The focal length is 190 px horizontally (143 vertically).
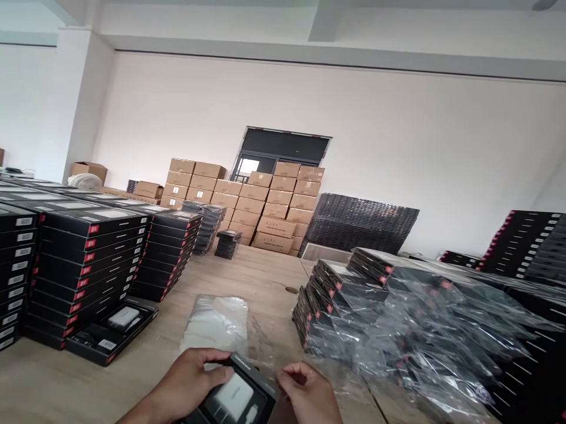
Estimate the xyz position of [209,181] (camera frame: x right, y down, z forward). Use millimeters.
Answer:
(-965, -555, 2361)

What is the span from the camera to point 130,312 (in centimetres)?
38.5

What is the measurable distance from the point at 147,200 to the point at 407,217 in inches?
144.81

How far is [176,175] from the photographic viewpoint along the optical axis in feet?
7.535

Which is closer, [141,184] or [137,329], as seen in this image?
[137,329]

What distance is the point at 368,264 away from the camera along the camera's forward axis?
1.928 ft

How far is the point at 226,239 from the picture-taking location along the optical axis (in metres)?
0.946

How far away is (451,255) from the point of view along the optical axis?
1.358 m

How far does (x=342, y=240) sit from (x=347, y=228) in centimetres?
21.7

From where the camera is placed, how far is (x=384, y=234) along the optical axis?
283.6 centimetres

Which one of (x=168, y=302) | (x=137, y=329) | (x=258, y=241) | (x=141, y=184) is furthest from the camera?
(x=141, y=184)

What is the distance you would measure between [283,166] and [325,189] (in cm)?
111.0

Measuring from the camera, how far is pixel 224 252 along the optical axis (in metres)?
0.946

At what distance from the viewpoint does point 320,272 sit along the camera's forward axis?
1.896 feet

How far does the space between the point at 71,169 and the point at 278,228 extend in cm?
340.5

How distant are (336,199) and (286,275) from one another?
2031mm

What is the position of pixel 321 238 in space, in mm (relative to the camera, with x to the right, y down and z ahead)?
(443, 443, 2577)

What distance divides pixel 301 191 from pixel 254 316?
82.42 inches

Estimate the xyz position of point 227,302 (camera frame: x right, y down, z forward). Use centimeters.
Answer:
(-17.1, 38.0, 57.7)

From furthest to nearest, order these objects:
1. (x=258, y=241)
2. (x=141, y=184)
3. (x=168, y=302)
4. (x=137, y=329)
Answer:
(x=141, y=184)
(x=258, y=241)
(x=168, y=302)
(x=137, y=329)

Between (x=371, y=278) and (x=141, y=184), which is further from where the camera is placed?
(x=141, y=184)

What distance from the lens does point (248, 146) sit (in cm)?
272.1
